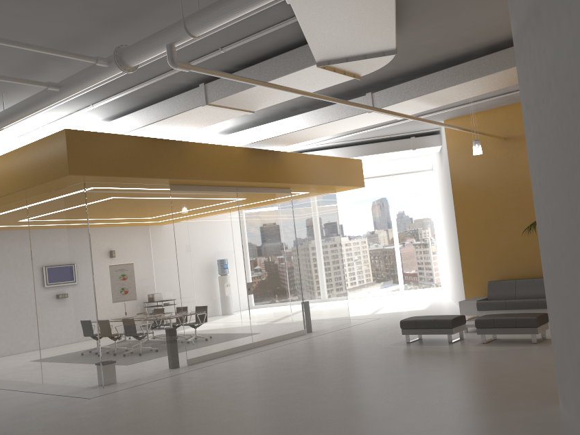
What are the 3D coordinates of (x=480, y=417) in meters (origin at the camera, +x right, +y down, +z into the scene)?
(1.82, 1.91, 5.73)

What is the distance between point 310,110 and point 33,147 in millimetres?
5001

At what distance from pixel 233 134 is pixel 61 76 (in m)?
4.42

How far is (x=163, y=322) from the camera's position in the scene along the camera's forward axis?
34.7 feet

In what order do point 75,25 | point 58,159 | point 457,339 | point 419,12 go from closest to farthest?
point 75,25
point 419,12
point 58,159
point 457,339

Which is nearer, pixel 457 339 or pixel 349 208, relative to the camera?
pixel 457 339

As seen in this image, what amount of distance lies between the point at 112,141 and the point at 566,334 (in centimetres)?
720

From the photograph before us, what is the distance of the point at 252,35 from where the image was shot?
24.8ft

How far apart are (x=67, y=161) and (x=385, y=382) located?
555 cm

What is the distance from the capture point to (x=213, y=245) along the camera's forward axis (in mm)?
11740

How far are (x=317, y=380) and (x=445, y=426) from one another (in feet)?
9.70

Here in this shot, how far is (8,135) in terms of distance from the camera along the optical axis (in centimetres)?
1122

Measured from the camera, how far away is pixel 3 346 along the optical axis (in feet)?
38.3

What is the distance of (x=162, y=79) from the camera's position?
8.93 metres

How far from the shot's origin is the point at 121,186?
33.8ft

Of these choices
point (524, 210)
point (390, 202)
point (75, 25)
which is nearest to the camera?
point (75, 25)

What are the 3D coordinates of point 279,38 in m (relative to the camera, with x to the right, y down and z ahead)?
(-0.13, -2.28, 7.78)

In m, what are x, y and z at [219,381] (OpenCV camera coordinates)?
(-1.05, 2.45, 9.08)

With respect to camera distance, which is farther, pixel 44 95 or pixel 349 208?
pixel 349 208

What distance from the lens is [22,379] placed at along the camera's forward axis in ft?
36.7

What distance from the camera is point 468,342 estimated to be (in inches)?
397

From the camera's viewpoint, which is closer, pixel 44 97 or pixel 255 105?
pixel 44 97

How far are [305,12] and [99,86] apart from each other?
13.4 ft
